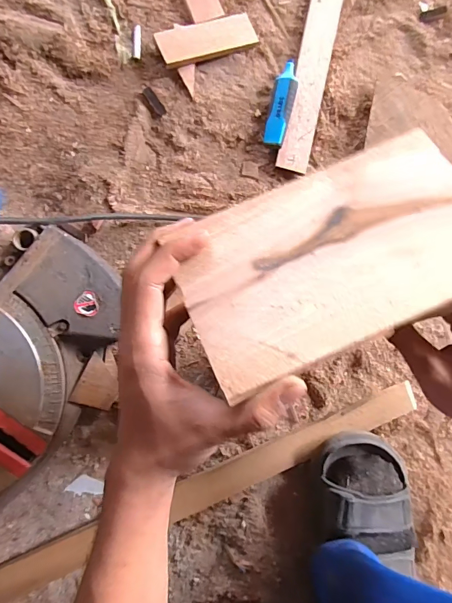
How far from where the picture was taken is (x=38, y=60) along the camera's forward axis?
43.9cm

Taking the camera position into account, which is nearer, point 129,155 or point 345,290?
point 345,290

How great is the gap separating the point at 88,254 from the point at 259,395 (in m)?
0.270

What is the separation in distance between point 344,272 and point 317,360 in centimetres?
5.6

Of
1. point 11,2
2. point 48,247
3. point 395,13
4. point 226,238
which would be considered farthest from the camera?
point 395,13

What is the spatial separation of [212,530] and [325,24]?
0.616m

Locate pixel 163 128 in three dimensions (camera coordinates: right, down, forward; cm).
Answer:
(-7.1, -19.6, 44.6)

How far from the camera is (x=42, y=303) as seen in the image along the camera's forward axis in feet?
1.302

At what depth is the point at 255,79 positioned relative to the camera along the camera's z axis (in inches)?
18.19

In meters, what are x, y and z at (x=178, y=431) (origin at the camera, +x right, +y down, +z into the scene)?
(-0.027, 0.075, 0.227)

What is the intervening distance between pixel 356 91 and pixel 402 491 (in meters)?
0.472

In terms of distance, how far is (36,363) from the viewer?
0.395 metres

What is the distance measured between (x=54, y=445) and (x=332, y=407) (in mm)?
314

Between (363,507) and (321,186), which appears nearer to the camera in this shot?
(321,186)

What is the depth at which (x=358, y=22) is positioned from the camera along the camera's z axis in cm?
48.6

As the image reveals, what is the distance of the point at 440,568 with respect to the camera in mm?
492

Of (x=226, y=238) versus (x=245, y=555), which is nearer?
(x=226, y=238)

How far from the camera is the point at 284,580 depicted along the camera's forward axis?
0.463 m

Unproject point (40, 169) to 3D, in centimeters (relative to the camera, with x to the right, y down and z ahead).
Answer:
(-20.4, -14.6, 43.4)

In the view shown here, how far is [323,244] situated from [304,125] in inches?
11.09

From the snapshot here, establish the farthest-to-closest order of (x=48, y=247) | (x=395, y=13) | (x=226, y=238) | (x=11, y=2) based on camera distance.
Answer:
(x=395, y=13) → (x=11, y=2) → (x=48, y=247) → (x=226, y=238)

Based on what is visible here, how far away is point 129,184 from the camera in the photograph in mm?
446

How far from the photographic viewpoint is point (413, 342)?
0.312 m
